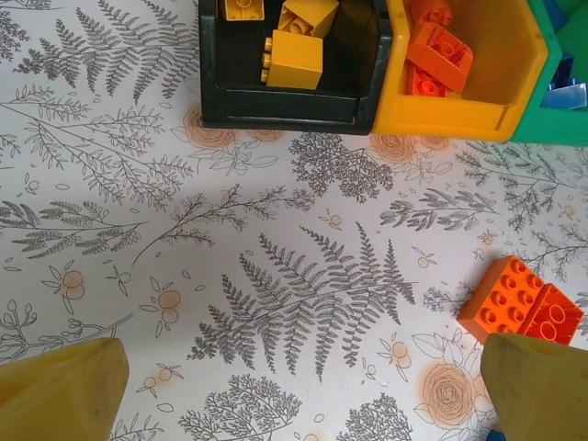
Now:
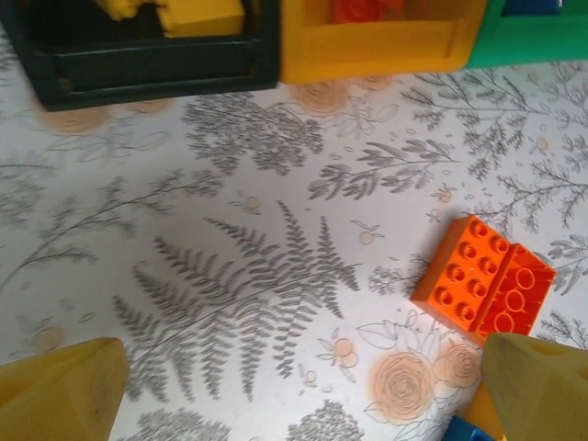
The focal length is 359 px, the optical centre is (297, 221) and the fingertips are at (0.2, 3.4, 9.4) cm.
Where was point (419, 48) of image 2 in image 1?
[476, 120]
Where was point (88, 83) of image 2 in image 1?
[239, 111]
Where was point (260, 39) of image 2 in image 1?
[365, 98]
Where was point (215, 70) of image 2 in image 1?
[328, 115]
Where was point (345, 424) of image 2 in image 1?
[397, 418]
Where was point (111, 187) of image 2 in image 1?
[231, 191]
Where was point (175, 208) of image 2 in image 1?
[276, 214]
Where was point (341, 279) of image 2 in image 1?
[401, 292]
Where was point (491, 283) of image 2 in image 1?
[528, 312]
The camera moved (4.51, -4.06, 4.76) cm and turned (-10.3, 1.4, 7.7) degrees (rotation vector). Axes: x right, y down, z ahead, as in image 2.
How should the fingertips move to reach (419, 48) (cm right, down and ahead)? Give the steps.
Same point in image 1: (476, 120)
Lens distortion: small
Corrected for the turn = (476, 120) rotated by (10.3, -1.4, -7.7) degrees = (458, 23)
Parallax in x = 458 − 419 = 39 px
Pixels from centre = 458 − 297 = 161 px
Depth = (focal length × move right − pixels from centre × move ahead) ÷ parallax = (359 × 4.51 − 161 × 4.76) ÷ 39 = (1619.09 − 766.36) ÷ 39 = 852.73 ÷ 39 = 21.9 cm
Right of the camera ≈ 7.5 cm
Down from the camera ≈ -10.7 cm
From the fingertips = (right, down, depth) − fingertips = (7.5, -10.7, 21.9) − (0.2, 3.4, 9.4) = (7.3, -14.1, 12.5) cm
Between the fingers? no
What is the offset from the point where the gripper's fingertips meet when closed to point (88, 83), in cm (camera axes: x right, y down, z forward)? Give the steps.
Same point in image 1: (239, 111)
Lens distortion: small
Corrected for the turn = (239, 111) rotated by (10.3, -1.4, -7.7) degrees = (205, 45)
Parallax in x = 205 − 88 = 117 px
Pixels from centre = 205 − 297 = -92 px
Depth = (focal length × move right − pixels from centre × move ahead) ÷ parallax = (359 × 4.51 − (-92) × 4.76) ÷ 117 = (1619.09 − (-437.92)) ÷ 117 = 2057.01 ÷ 117 = 17.6 cm
Right of the camera ≈ -10.4 cm
Down from the camera ≈ -6.9 cm
From the fingertips = (right, down, depth) − fingertips = (-10.4, -6.9, 17.6) − (0.2, 3.4, 9.4) = (-10.6, -10.3, 8.2) cm
Between the fingers? no
